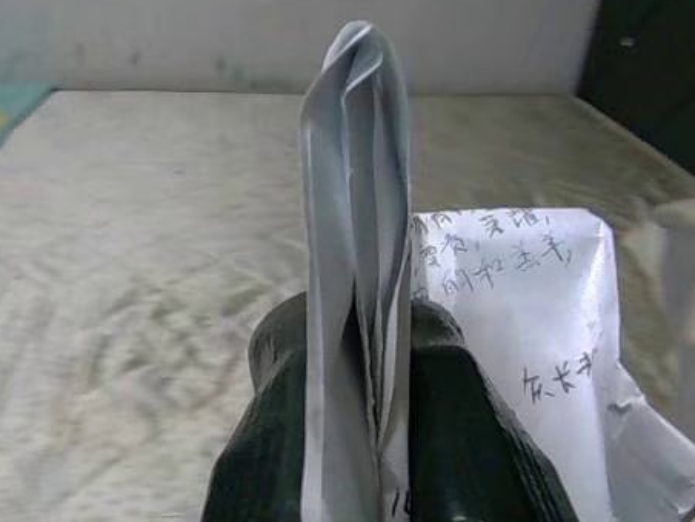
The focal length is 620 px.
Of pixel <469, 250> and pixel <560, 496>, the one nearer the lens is pixel <560, 496>.
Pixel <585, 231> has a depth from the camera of 13.1 cm.
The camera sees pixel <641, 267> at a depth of 87.5 cm.
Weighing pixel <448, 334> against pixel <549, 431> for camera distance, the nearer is pixel <448, 334>.
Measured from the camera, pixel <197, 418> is 58.1 cm away.
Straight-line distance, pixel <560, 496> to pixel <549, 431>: 6.1 cm.
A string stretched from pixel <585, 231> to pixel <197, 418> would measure 51.4 cm.
